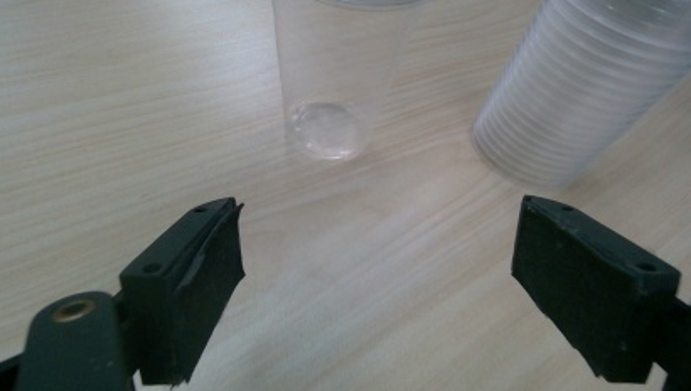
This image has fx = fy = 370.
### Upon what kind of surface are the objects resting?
The objects are resting on a pale surface with a wood-grain pattern.

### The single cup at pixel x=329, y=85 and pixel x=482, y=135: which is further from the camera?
Pixel x=482, y=135

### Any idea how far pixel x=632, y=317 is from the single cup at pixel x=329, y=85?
12.5 centimeters

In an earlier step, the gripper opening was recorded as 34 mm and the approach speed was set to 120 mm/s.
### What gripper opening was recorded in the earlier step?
The recorded gripper opening was 34 mm.

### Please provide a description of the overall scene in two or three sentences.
Two dark gripper fingers extend into the lower part of the view, open and holding nothing. Beyond them, a single clear plastic cup stands near the top centre, and a stack of translucent, ridged plastic pieces stands at the upper right. All of this is seen against a pale surface with a wood-grain pattern.

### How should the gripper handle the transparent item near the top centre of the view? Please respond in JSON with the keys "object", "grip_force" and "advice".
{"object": "clear plastic cup", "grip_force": "light", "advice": "Close the fingers gently on opposite sides of the cup and keep it upright, as thin plastic may deform under pressure."}

